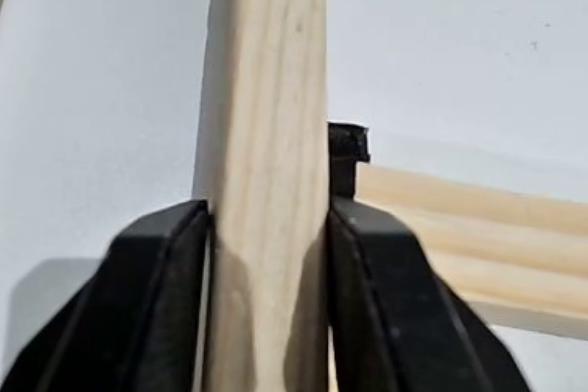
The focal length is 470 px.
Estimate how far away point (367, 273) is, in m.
0.068
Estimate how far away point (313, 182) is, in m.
0.093
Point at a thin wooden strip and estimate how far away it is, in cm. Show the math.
Location: (574, 262)
Opposite edges: (546, 333), (570, 203)
Apparent size = √((570 − 546)² + (333 − 203)²) = 132 px
Physical size ≈ 3.5 cm
Distance from the camera = focal length × physical size ÷ apparent size = 470 × 3.5 ÷ 132 = 12.5 cm
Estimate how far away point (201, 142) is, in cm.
13.4
